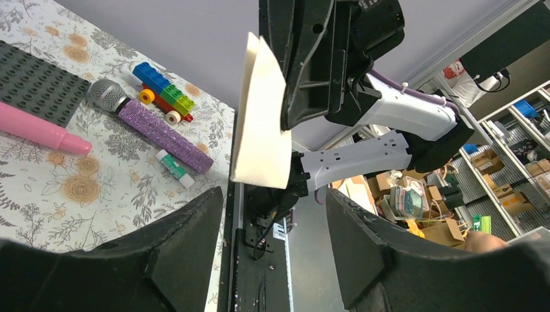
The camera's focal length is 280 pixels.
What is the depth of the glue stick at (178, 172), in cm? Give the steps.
True size ≈ 8.1 cm
Edges: (158, 152), (191, 185)
Size in the image = √((191 - 158)² + (185 - 152)²) = 47 px
Distance = focal length × true size / size in the image = 280 × 8.1 / 47 = 48.3 cm
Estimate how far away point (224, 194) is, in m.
0.568
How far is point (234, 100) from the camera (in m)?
0.771
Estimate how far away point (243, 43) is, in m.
0.665
